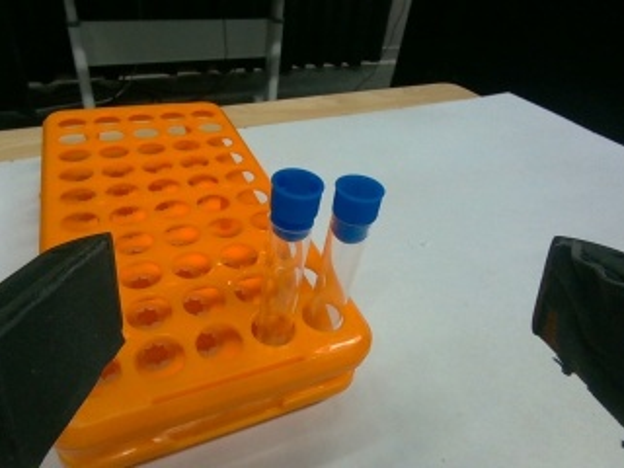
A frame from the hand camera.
(1) distance from camera to the surface at <552, 424>?
Solution: Roughly 21.1 cm from the viewpoint.
(2) How far into the scene is the surface at <316, 121>, counting from the camera?
Solution: I'd say 44.4 cm.
(3) Estimate the camera's range to the tubes @ <293, 242>.
Solution: That's 14.0 cm.
(4) how far the tubes @ <293, 242> from the surface at <552, 424>
Solution: roughly 16.8 cm
(5) How far is the surface at <227, 65> located from the surface at <351, 38>?
Solution: Roughly 74.9 cm in a straight line.
(6) Range to the surface at <617, 355>?
Solution: It's roughly 6.9 cm from the lens.
(7) How long would a straight line from the surface at <316, 121> to the surface at <346, 137> be?
Solution: Approximately 4.1 cm.
(8) Is the distance from the camera to the surface at <32, 275> greater than the distance to the surface at <351, 38>?
Solution: No
